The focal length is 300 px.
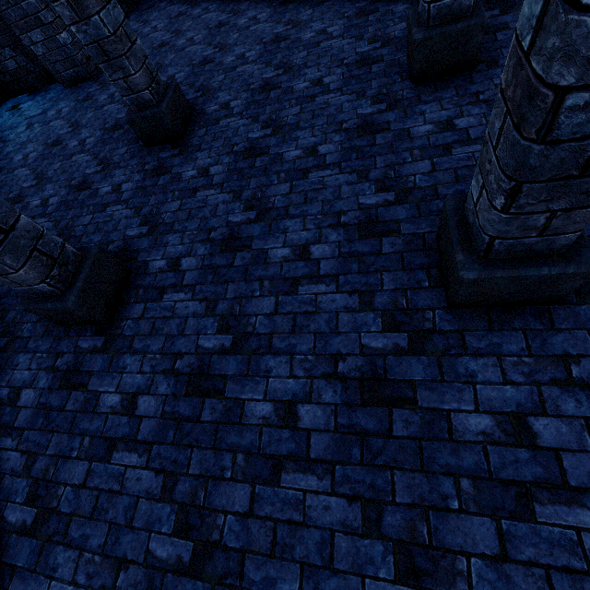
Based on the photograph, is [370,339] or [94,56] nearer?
[370,339]

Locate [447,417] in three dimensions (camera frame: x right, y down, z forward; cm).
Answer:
(102, 81, 196)

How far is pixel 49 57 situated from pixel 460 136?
892cm

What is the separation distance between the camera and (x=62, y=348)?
3.22 meters

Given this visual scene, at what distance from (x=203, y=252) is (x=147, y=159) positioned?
241cm

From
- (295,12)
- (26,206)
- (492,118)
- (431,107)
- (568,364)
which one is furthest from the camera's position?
(295,12)

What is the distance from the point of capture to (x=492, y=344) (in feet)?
6.86

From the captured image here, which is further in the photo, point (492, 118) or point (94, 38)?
point (94, 38)

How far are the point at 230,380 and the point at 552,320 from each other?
2.45m

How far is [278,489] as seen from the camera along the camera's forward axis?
2.04 m

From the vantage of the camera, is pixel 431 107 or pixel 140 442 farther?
pixel 431 107

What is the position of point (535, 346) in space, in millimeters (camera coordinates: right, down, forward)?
(1641, 350, 2016)

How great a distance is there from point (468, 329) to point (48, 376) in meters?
4.01

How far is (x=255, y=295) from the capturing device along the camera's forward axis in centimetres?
284

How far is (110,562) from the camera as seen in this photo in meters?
2.11

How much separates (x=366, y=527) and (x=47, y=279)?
10.6ft

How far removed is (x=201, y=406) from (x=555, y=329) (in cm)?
270

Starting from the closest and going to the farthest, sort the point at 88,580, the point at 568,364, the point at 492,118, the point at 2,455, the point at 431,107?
the point at 492,118, the point at 568,364, the point at 88,580, the point at 2,455, the point at 431,107

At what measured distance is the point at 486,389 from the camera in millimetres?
1978

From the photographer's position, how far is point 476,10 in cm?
314

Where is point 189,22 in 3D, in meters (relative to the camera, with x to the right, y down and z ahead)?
(-2.51, -6.47, 7.01)

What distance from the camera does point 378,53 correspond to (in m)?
4.20

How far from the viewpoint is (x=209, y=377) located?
8.45ft
